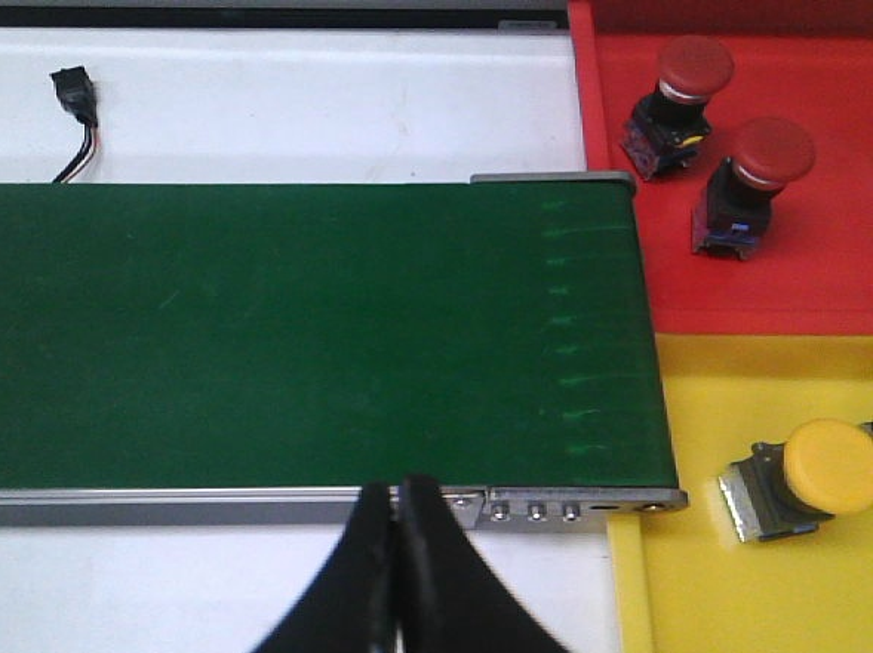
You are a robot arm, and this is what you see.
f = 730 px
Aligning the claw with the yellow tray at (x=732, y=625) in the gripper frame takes 15 cm to the right and 17 cm down.
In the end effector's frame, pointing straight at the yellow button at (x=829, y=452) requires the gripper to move down.
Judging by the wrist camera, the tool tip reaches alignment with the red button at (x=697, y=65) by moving up.
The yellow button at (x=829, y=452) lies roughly 24 cm from the fingertips.
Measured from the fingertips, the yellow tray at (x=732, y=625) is 28 cm away.
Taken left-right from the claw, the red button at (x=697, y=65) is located 15 cm to the right.
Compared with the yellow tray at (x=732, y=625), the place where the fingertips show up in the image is higher.
